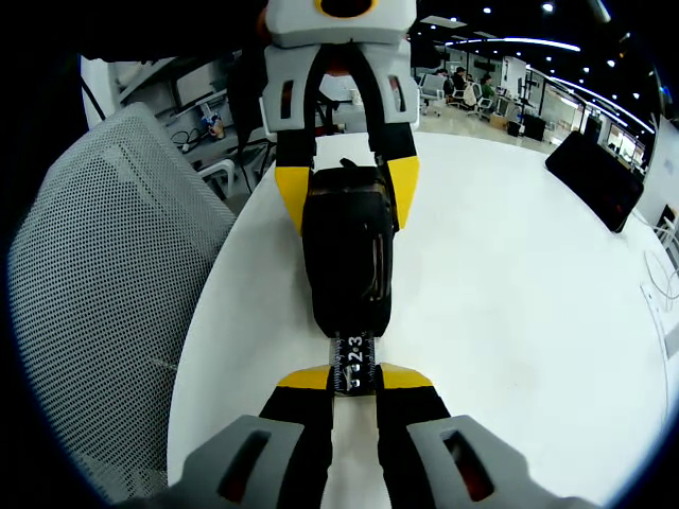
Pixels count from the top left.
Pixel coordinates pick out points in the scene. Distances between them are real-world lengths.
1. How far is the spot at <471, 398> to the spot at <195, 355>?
193 mm
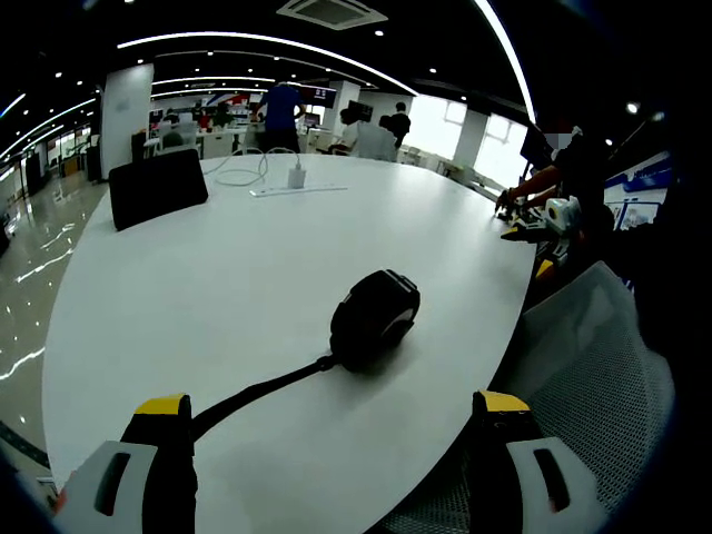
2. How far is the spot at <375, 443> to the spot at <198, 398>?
157 mm
